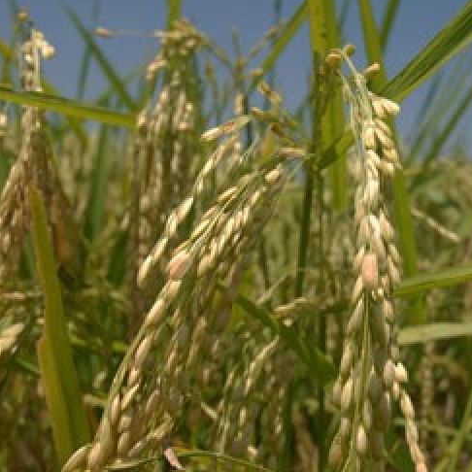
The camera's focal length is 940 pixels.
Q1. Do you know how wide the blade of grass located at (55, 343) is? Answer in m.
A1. Approximately 0.010 metres.

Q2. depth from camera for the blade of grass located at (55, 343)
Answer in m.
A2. About 0.311 metres.

